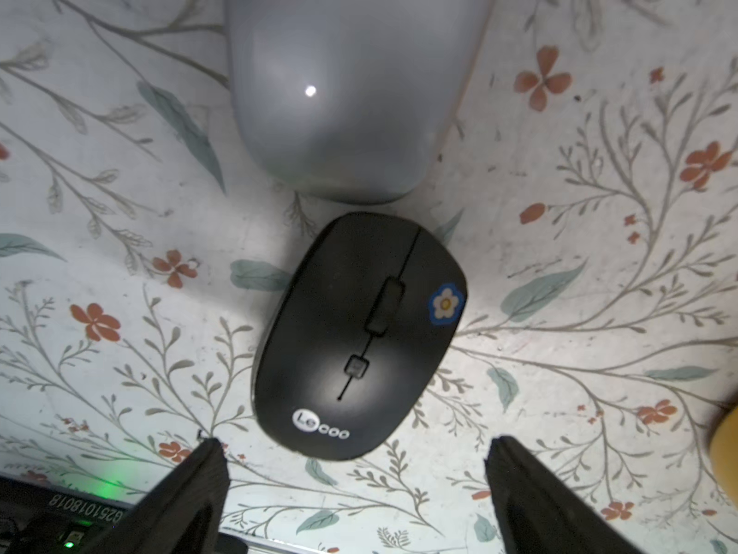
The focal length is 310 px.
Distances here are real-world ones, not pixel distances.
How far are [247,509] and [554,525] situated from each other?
0.587ft

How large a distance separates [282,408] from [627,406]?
0.149m

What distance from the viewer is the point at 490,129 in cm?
9.3

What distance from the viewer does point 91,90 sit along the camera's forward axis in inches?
3.41

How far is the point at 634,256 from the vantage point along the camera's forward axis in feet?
0.366

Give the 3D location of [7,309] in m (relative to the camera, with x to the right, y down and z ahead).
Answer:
(-0.149, 0.012, 0.119)

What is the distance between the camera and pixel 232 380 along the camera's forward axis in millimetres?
136

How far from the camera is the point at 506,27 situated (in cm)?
8.2

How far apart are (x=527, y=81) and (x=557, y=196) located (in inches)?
1.35

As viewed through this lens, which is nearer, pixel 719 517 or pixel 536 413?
pixel 536 413

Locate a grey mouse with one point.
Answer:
(343, 96)

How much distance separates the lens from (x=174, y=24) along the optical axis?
8.0cm

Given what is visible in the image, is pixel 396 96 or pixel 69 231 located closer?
pixel 396 96

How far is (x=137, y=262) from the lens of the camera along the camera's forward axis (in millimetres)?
111

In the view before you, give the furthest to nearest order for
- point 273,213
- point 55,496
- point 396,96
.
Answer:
point 55,496, point 273,213, point 396,96

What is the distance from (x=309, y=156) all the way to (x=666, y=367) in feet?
0.524

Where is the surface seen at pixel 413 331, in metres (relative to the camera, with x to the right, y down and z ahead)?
(0.013, 0.016, 0.096)

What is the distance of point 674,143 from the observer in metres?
0.096
